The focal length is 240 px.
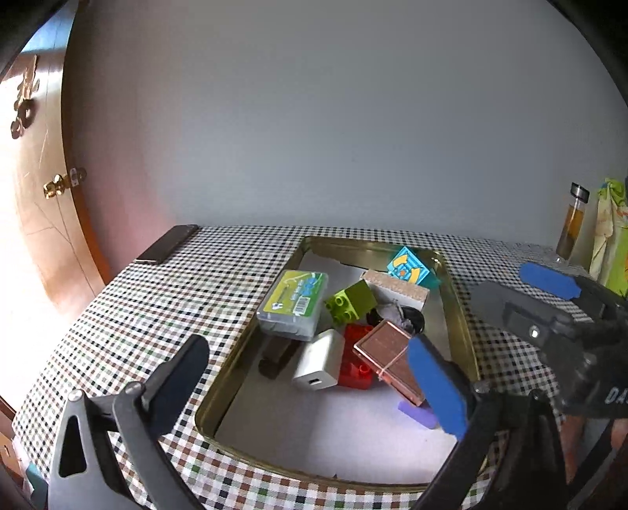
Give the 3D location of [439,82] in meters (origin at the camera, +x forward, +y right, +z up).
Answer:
(0.304, 0.254, 0.356)

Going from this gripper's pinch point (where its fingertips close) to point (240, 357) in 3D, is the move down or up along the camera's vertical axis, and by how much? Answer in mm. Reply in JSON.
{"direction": "down", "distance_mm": 39}

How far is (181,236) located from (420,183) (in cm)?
50.7

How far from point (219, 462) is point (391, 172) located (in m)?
0.504

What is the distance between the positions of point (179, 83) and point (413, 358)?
61.6cm

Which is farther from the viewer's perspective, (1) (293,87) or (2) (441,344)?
(1) (293,87)

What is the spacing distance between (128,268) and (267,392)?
37.4cm

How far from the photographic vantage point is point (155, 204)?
0.526m

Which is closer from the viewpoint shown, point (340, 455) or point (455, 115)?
point (340, 455)

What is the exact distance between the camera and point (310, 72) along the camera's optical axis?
33.8 centimetres

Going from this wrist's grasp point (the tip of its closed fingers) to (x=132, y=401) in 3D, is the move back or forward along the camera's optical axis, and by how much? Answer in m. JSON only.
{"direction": "back", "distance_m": 0.078}

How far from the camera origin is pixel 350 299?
8.43 inches

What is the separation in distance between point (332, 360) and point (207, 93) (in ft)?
1.739

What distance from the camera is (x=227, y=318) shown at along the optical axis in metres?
0.268

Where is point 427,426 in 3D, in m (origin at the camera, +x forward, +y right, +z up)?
(0.143, 0.096, -0.126)

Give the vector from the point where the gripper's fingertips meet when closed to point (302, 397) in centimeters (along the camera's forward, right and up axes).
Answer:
(4.7, -0.3, -7.3)

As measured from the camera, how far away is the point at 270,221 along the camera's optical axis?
51.7 cm

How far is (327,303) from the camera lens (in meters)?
0.226

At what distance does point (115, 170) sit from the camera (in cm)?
47.6

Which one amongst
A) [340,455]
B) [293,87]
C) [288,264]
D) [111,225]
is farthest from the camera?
[111,225]

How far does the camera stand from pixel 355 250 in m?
0.320

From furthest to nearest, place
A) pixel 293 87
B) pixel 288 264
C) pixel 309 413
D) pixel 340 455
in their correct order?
pixel 293 87, pixel 288 264, pixel 309 413, pixel 340 455

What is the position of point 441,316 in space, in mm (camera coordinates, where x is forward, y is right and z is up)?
(251, 162, -59)

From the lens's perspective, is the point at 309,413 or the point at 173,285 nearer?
the point at 309,413

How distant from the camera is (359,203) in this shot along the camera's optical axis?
0.470 metres

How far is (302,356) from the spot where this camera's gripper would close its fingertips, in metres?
0.080

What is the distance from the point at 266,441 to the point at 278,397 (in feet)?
0.136
